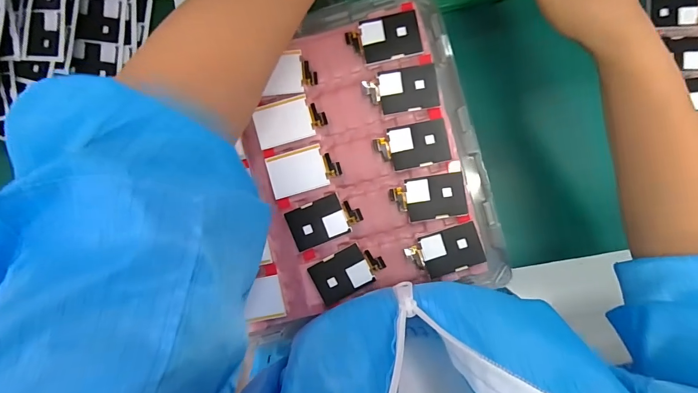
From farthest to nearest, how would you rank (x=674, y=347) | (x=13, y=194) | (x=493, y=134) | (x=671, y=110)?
1. (x=493, y=134)
2. (x=671, y=110)
3. (x=674, y=347)
4. (x=13, y=194)

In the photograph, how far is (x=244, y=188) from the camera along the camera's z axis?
194 millimetres

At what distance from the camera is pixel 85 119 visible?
0.145 metres

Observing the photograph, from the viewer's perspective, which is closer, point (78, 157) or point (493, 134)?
point (78, 157)

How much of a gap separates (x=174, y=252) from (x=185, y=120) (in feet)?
0.218

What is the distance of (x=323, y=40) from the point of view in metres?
0.296

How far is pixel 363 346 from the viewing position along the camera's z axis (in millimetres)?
219

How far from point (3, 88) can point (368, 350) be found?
1.546 ft

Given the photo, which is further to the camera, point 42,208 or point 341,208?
point 341,208

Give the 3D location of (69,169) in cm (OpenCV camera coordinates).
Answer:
(-11.1, -1.1, 14.2)

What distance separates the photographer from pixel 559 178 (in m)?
0.405

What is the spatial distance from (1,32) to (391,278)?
47.7 cm

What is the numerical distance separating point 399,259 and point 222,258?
0.538 feet

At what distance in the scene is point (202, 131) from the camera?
0.176 m

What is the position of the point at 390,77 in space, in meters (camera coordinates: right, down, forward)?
(0.034, -0.096, 0.288)

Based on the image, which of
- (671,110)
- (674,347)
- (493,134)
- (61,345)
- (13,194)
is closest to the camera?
(61,345)

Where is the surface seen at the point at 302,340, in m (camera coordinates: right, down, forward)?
(-0.030, 0.092, 0.228)

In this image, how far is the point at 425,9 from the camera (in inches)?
11.67

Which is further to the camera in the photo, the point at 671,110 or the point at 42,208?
the point at 671,110

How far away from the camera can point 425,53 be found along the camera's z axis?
0.289 meters

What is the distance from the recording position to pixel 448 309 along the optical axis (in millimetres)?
228

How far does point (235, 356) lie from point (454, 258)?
0.180 metres

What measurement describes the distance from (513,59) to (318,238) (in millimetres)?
308
